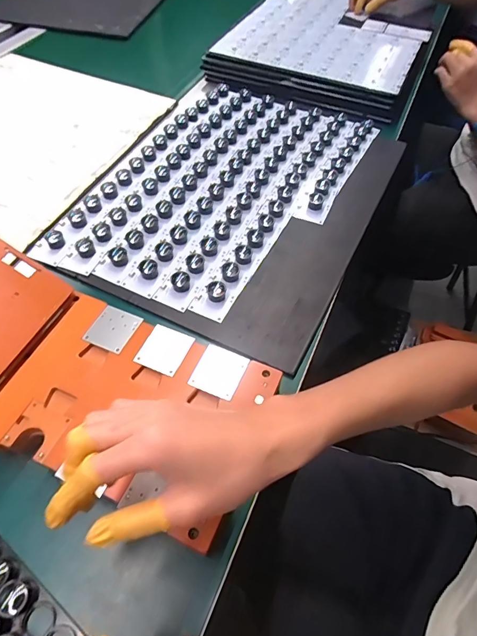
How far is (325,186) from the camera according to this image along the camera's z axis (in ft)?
1.915

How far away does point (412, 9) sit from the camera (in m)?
1.014

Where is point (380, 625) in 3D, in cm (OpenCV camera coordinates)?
(14.8, 32.0, 40.9)

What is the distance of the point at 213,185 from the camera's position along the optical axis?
57.4 cm

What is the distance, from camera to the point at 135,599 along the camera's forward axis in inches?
12.36

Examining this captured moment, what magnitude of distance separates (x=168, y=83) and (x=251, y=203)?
41.02 inches

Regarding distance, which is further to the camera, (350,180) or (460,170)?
(460,170)

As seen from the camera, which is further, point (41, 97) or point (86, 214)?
point (41, 97)

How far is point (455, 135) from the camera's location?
1026 mm

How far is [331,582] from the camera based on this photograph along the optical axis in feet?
1.413

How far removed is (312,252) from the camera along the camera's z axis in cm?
54.0

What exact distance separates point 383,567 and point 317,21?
0.965m

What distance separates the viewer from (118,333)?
414mm

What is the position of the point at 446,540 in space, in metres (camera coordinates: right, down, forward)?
(0.229, 0.245, 0.435)

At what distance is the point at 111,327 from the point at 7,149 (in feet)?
1.316

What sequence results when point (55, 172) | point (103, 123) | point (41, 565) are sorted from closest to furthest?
point (41, 565)
point (55, 172)
point (103, 123)

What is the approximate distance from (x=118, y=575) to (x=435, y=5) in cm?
129.2

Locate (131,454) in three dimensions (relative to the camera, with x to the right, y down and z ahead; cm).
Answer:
(-6.1, 7.8, 22.8)

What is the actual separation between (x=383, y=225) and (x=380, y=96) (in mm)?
277

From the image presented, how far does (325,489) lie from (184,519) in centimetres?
26.9

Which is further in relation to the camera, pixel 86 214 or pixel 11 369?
pixel 86 214

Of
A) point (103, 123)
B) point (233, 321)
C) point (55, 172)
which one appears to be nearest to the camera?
point (233, 321)

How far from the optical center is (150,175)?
59.8 centimetres
